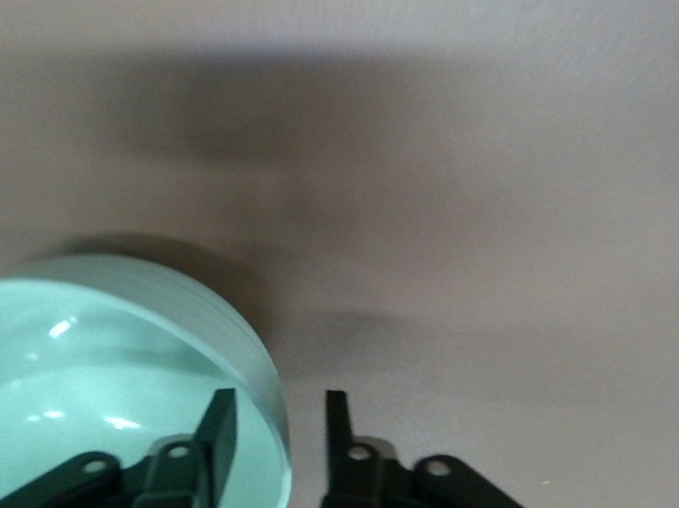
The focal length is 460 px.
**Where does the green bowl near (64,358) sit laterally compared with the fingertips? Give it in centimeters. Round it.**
About 9 centimeters to the left.

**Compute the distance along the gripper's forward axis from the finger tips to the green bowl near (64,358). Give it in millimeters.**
Still 30 millimeters.

